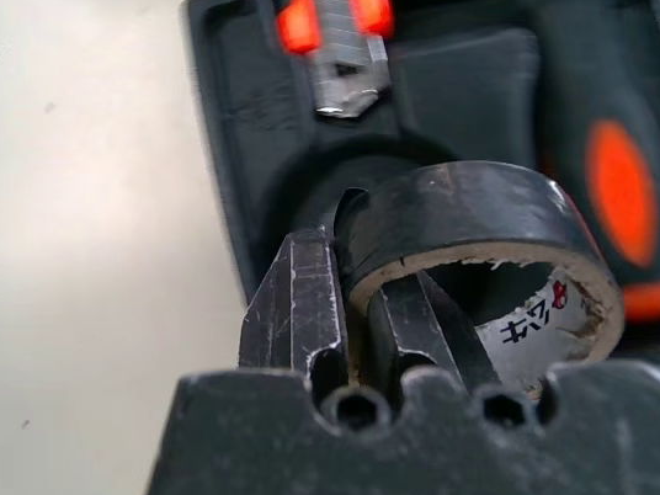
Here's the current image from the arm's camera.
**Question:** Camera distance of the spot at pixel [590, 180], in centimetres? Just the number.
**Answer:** 11.2

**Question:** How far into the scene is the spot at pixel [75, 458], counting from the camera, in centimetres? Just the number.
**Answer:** 13.2

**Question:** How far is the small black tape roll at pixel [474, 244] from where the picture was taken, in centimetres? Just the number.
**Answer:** 6.9

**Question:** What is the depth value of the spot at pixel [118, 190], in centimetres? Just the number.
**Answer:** 14.0

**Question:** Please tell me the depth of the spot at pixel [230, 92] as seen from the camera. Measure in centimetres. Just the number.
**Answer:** 11.9

